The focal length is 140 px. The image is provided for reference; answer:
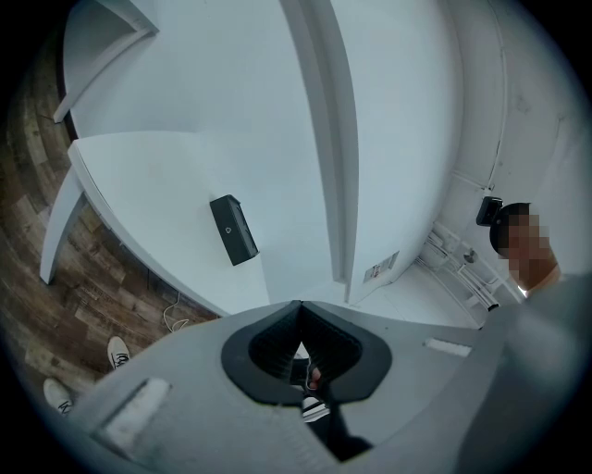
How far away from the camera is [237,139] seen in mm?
537

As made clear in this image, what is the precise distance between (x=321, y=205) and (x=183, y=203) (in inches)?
29.87

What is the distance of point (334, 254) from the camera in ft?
4.103

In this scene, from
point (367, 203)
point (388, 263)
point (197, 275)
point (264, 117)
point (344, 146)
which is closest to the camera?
point (197, 275)

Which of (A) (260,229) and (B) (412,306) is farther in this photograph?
(B) (412,306)

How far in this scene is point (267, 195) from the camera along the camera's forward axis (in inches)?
29.44

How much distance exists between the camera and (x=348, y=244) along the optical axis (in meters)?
1.125

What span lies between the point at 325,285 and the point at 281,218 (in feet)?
3.424

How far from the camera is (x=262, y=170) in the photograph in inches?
26.09

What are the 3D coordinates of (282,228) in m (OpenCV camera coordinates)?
(-0.096, -0.046, 0.893)

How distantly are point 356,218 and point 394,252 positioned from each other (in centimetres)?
99.2

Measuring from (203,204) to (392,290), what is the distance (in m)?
2.557

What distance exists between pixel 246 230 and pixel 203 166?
329mm

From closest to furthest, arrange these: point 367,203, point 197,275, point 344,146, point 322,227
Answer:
point 197,275, point 344,146, point 367,203, point 322,227

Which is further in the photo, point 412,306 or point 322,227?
point 412,306

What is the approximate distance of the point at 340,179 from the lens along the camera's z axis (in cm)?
80.3

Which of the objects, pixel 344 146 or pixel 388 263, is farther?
pixel 388 263

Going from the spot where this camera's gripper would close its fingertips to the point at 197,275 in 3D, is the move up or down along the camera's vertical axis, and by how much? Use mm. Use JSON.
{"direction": "down", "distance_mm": 35}

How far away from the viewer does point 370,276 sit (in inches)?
60.36

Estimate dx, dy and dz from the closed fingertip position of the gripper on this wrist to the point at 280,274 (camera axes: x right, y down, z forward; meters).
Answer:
(-0.147, 0.273, 1.020)

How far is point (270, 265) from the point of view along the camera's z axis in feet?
3.375

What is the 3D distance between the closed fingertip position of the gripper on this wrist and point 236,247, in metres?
0.405

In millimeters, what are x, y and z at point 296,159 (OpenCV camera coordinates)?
(-6, -401, 686)

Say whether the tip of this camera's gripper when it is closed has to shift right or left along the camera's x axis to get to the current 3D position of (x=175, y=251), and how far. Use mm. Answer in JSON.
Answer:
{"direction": "left", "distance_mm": 246}

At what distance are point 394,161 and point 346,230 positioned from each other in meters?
0.585

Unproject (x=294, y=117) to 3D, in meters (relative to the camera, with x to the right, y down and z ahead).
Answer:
(-0.014, -0.572, 0.557)

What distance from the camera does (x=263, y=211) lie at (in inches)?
30.99
